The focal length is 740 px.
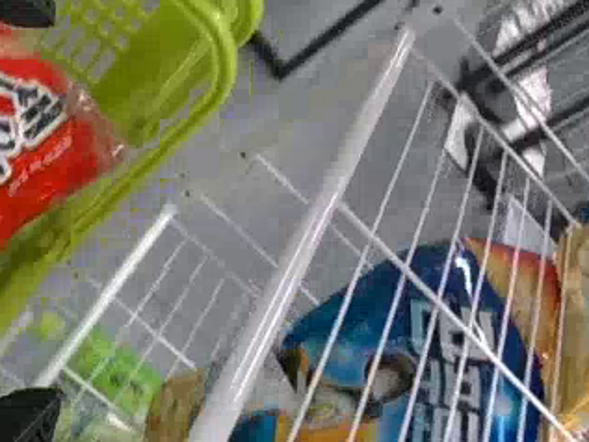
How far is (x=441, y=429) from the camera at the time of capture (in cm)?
39.2

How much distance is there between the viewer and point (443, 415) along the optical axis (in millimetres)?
398

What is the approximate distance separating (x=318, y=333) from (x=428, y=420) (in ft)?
0.38

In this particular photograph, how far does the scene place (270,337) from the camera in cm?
26.3

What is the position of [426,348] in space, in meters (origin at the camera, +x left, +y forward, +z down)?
(-0.076, 0.420, 0.073)

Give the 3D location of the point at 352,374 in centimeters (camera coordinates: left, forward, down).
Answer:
(-3.5, 44.6, 9.3)

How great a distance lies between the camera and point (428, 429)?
0.39 meters

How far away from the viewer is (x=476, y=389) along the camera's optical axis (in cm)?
40.4

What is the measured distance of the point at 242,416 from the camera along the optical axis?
45.3cm

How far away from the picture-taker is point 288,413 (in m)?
0.45

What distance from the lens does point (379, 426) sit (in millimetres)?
409

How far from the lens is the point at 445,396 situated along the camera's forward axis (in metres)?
0.41

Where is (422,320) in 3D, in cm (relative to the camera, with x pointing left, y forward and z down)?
(-7.8, 44.1, 6.0)
